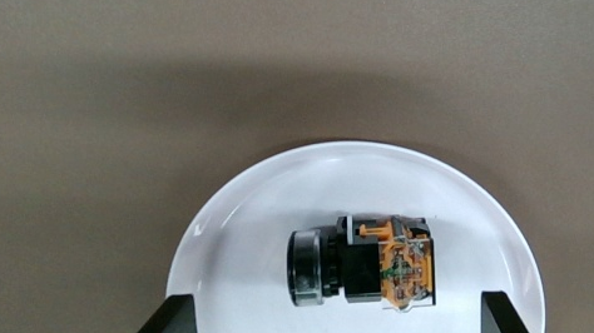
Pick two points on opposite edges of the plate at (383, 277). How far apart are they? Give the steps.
True size ≈ 17.8 cm
Edges: (168, 293), (536, 267)
Size in the image = sqrt((536 - 168)^2 + (293 - 267)^2) = 369 px
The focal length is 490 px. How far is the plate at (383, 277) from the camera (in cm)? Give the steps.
Depth = focal length * true size / size in the image = 490 * 17.8 / 369 = 23.6 cm
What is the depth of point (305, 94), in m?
0.235
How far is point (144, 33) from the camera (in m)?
0.231
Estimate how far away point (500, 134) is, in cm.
23.5
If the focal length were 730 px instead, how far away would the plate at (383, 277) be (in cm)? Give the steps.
Depth = focal length * true size / size in the image = 730 * 17.8 / 369 = 35.2 cm
